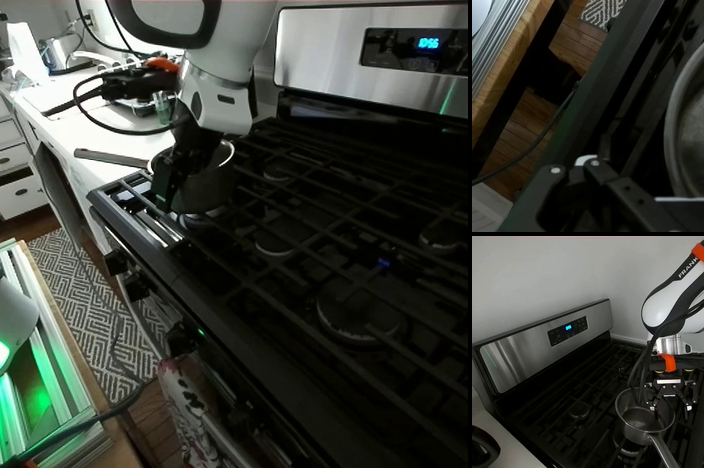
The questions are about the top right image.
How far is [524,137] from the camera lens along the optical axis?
1.268 metres

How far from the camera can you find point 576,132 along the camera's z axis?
8.61 inches

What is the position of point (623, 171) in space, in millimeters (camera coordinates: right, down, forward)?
(30, 48, 203)

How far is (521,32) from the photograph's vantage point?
35.3 cm

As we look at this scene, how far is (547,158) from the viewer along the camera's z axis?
0.731ft

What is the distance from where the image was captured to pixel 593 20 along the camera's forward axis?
1294 mm

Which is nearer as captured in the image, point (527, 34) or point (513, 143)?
point (527, 34)

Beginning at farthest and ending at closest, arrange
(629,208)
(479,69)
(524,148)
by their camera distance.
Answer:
1. (524,148)
2. (479,69)
3. (629,208)

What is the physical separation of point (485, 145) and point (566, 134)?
241 millimetres

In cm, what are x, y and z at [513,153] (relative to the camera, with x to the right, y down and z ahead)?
(-37.5, 18.9, 126.8)

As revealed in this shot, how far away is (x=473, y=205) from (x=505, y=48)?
37.96 inches

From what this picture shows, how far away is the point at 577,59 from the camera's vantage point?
1285 mm

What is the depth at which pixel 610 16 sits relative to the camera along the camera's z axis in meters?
1.276

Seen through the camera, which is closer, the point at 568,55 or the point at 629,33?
the point at 629,33

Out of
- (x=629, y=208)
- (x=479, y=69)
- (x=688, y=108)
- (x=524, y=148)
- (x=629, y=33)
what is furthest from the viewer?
(x=524, y=148)

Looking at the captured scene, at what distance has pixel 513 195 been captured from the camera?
122.4 cm

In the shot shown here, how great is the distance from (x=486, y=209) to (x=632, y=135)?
1053 millimetres

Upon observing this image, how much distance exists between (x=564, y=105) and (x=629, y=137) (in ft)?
0.867

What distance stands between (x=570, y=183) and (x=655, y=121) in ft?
0.371

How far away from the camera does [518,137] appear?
127.5 cm

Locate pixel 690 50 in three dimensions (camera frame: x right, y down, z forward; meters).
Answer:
(0.090, -0.058, 0.202)

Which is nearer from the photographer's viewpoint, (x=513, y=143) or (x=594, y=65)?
(x=594, y=65)

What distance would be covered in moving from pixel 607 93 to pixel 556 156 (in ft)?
0.238
